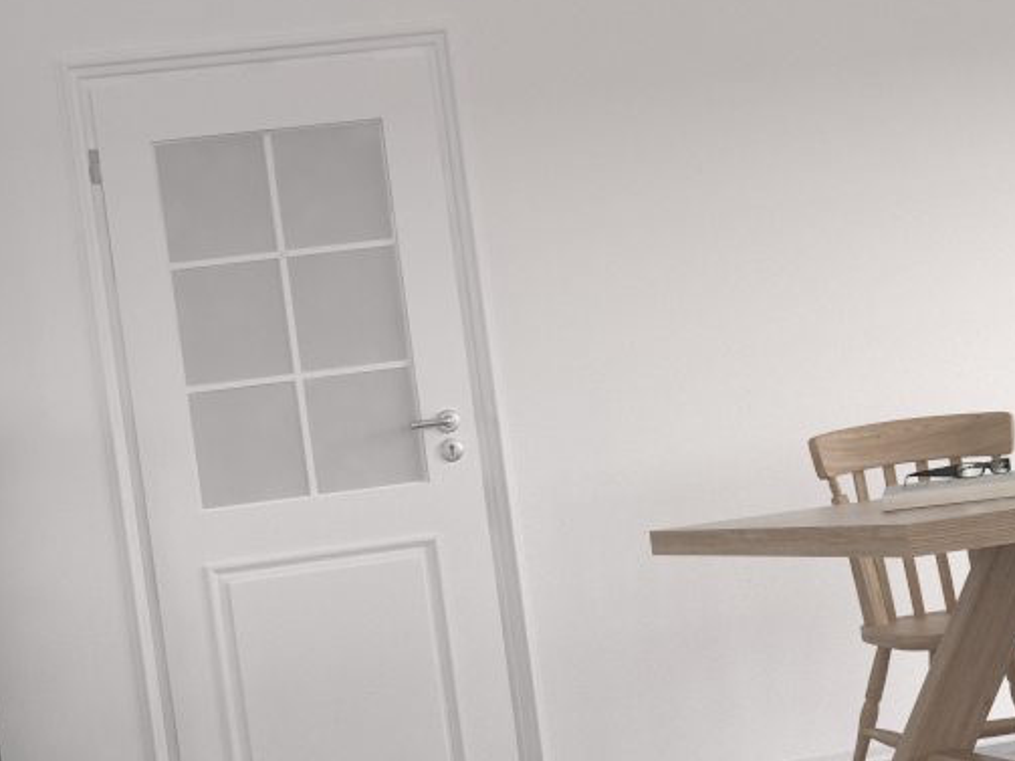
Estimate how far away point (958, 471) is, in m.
3.03
